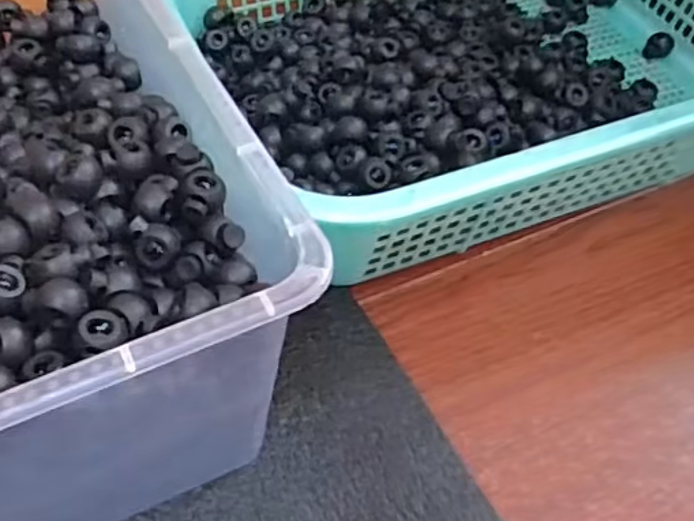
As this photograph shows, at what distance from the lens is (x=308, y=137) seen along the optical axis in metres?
0.427

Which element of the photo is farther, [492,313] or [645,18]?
[645,18]

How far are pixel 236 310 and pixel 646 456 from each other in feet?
0.815

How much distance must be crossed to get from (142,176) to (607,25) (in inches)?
15.76

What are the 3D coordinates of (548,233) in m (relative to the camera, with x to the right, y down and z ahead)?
(0.115, -0.015, 0.460)

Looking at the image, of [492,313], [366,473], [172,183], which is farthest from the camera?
[492,313]

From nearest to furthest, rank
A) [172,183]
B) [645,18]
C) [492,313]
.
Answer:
[172,183] → [492,313] → [645,18]

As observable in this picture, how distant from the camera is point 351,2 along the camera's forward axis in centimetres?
54.8

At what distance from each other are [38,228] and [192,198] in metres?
0.059

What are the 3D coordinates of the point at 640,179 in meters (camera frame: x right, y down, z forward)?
(0.166, -0.046, 0.459)

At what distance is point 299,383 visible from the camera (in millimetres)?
382

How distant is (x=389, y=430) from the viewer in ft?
1.212

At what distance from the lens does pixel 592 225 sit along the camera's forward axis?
0.464 meters

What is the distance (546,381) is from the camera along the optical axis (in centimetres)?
40.1

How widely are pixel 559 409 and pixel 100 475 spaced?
228mm

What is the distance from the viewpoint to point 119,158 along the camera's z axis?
1.006ft

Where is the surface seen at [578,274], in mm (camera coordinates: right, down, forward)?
(127, 8, 442)

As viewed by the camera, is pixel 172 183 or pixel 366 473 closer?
pixel 172 183

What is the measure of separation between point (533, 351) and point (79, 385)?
0.262m

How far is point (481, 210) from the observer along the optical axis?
404mm

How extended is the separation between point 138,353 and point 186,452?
0.307ft

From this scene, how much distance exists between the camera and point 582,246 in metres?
0.456
